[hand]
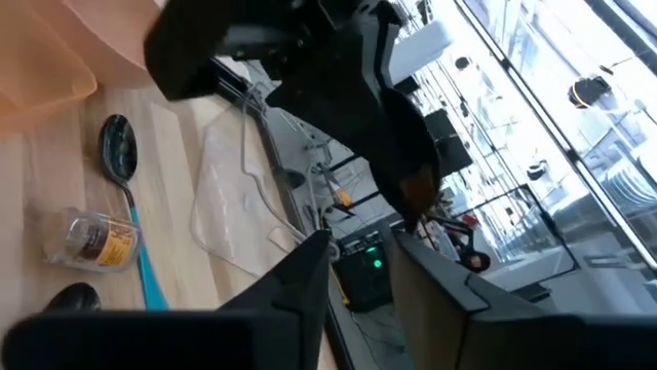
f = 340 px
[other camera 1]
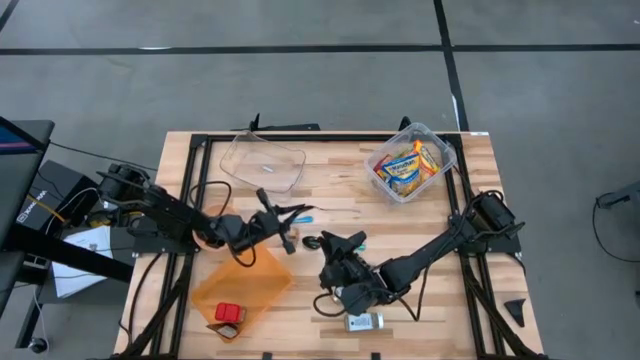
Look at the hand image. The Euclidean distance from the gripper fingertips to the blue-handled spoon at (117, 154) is 30 cm.
